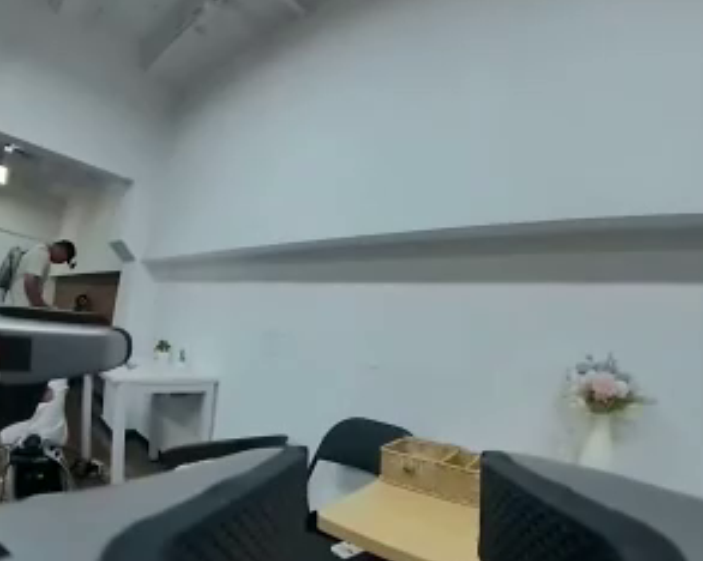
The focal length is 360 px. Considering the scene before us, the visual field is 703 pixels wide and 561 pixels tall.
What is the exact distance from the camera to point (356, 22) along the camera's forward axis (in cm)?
170.9

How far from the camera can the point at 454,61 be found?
1.255 m

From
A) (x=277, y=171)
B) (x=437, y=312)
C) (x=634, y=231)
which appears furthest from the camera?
(x=277, y=171)

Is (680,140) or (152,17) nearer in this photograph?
(680,140)

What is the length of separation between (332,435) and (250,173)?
1.435 meters

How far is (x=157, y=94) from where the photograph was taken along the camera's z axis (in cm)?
298.5

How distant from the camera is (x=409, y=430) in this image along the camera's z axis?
124.6 centimetres

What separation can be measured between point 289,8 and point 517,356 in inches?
97.86

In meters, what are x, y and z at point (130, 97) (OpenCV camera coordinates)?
(-1.978, -1.604, 2.796)

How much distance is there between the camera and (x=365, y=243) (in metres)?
1.478

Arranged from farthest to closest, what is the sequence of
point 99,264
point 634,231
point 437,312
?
point 99,264 → point 437,312 → point 634,231

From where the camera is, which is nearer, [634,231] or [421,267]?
[634,231]

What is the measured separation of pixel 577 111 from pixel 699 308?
694mm

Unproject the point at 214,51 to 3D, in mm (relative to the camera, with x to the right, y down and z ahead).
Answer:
(-1140, -1841, 2598)

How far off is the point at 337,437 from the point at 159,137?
120.78 inches

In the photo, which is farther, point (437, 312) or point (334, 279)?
point (334, 279)

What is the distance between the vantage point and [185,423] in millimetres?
2166

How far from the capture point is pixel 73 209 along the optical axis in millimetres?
4360

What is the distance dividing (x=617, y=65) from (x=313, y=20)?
1.835m

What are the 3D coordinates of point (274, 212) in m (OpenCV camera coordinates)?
(-0.377, -0.333, 1.748)

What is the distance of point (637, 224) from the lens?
83.3 cm

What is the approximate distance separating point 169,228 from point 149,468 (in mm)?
1699

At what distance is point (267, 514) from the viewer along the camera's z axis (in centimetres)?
7.9
